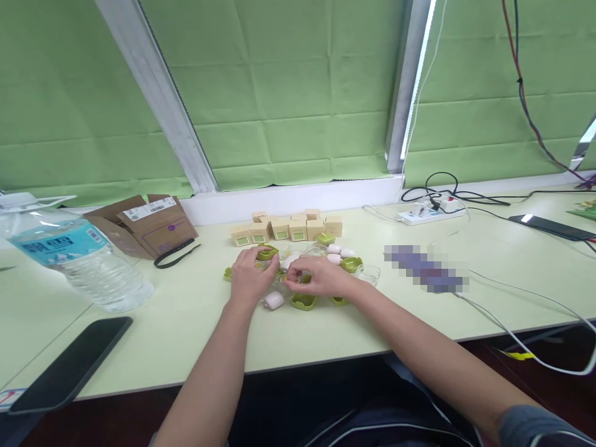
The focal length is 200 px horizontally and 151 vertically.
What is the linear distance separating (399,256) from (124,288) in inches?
23.64

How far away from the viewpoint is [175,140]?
64.6 cm

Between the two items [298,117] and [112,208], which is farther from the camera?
[298,117]

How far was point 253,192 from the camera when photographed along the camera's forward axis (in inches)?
29.44

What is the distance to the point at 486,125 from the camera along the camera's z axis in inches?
26.29

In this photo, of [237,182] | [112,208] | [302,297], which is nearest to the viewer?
[302,297]

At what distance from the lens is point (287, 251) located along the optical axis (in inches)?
20.85

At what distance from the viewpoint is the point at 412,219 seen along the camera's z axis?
643 millimetres

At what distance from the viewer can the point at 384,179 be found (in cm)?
76.7

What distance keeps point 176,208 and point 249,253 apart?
39.9 cm

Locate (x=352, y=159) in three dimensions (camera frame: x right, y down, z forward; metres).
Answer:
(0.226, -0.349, 0.812)

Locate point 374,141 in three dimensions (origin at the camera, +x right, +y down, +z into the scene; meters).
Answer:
(0.306, -0.434, 0.779)

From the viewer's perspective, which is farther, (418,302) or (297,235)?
(297,235)

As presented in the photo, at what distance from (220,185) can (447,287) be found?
0.839 meters

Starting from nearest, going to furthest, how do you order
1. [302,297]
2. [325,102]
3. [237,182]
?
1. [302,297]
2. [325,102]
3. [237,182]

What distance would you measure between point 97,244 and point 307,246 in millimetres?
415

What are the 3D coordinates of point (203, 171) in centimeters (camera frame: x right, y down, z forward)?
(-34.1, -25.1, 72.1)

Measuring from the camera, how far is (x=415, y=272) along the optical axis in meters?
0.457

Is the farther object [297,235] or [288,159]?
[288,159]

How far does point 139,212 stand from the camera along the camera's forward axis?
540mm

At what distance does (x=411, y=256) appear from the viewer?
0.477 metres

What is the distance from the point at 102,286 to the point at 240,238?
314 millimetres

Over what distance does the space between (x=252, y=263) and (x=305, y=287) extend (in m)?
0.109
